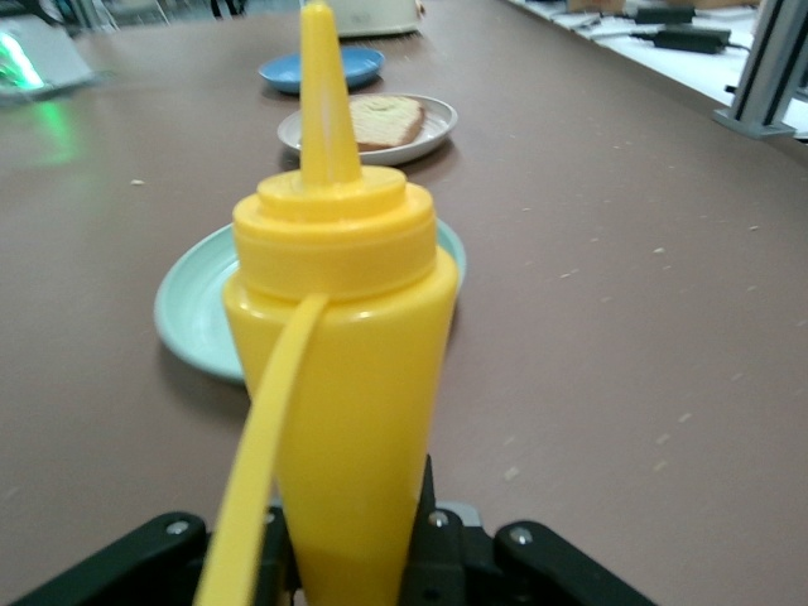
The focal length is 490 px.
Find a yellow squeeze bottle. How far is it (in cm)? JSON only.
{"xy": [337, 227], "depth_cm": 7.7}
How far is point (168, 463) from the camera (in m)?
0.244
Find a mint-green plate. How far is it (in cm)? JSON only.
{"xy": [190, 308], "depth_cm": 32.0}
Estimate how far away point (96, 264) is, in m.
0.400
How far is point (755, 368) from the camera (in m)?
0.266
